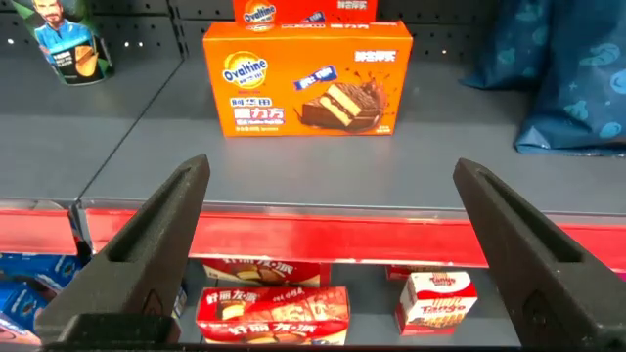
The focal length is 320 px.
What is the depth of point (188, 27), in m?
0.465
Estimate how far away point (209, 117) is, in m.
0.358
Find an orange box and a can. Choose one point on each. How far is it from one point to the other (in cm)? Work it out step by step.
Orange box: pixel (307, 78), depth ≈ 28.9 cm
Can: pixel (57, 19), depth ≈ 36.2 cm
Gap in the image plane ≈ 30.1 cm
Depth gap = 36.2 − 28.9 = 7.3 cm
Total distance = √(gap in the image plane² + depth gap²) = √(30.1² + 7.3²) = 31.0 cm
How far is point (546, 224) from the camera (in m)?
0.085
